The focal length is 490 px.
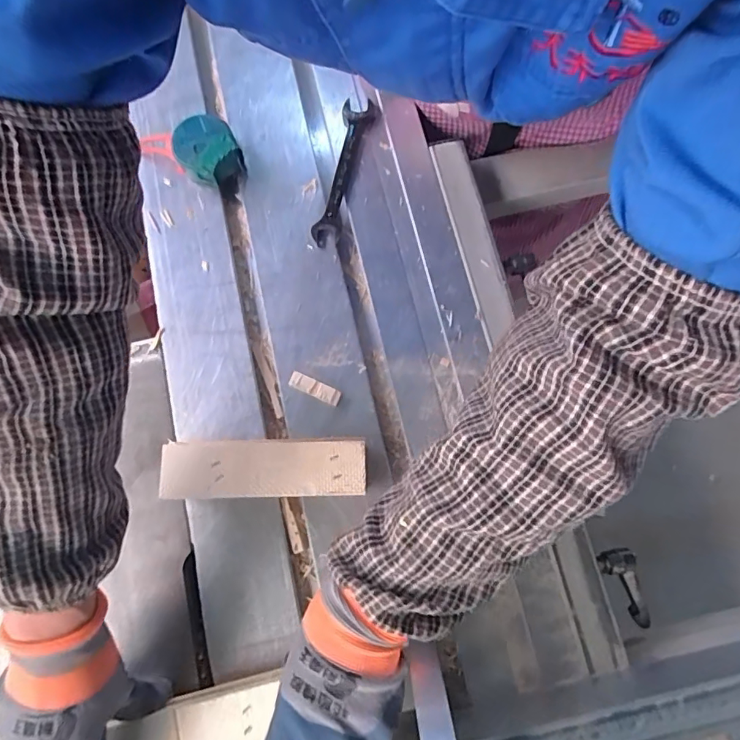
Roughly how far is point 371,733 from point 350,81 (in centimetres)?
59.5

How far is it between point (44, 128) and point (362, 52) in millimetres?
153

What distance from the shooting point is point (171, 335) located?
0.489 metres

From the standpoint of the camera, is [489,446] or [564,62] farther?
[489,446]

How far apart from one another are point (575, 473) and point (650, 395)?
0.056m

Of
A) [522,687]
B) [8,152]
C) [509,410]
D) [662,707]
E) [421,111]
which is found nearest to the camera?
[8,152]

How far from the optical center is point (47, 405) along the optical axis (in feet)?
0.899

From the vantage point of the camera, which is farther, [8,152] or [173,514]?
[173,514]

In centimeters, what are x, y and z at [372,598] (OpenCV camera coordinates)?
(0.2, 13.9, 29.5)

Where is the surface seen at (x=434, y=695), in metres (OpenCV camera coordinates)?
(0.037, 0.188, 0.281)

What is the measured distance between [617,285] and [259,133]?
1.487 feet

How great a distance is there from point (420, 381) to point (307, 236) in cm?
19.1

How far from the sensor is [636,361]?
0.250 meters

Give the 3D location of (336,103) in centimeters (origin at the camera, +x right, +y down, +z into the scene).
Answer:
(-3.7, -29.4, 54.1)

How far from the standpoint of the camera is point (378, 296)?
0.508 m

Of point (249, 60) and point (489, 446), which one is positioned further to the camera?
point (249, 60)

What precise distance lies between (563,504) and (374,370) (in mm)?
253

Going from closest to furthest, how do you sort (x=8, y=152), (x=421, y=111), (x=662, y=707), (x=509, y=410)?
(x=8, y=152)
(x=509, y=410)
(x=662, y=707)
(x=421, y=111)

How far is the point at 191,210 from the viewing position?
20.61 inches

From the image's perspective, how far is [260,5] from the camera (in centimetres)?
23.5

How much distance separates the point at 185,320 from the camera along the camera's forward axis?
0.493 m

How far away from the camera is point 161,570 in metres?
0.447

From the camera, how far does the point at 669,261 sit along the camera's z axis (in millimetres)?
220
